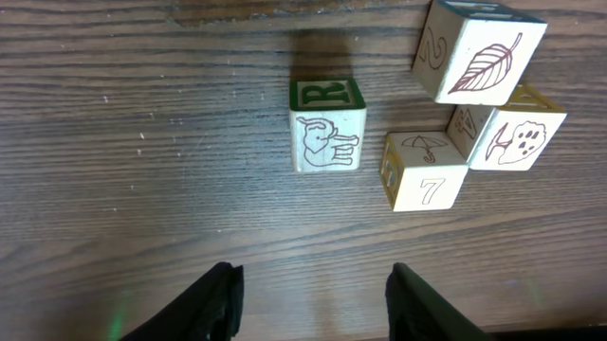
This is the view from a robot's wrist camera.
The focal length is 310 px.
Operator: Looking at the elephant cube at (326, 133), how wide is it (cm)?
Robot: 2.9 cm.
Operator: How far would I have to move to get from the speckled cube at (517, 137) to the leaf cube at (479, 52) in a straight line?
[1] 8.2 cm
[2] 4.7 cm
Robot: 2
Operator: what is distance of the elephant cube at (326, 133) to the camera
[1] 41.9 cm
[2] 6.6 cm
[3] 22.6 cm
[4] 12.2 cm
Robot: 4
